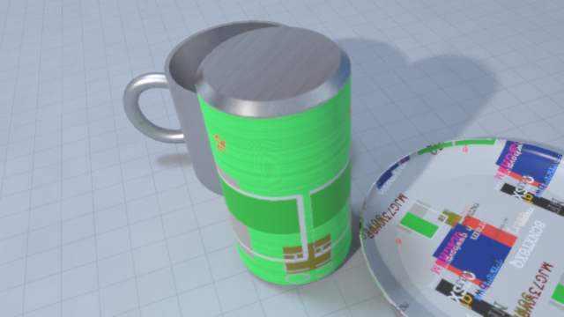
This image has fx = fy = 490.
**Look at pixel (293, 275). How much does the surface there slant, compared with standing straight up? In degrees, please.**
0

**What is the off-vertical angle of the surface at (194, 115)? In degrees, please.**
0

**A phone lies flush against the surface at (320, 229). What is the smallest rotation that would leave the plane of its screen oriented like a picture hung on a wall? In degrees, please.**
0

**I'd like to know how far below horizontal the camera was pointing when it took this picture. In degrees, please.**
42

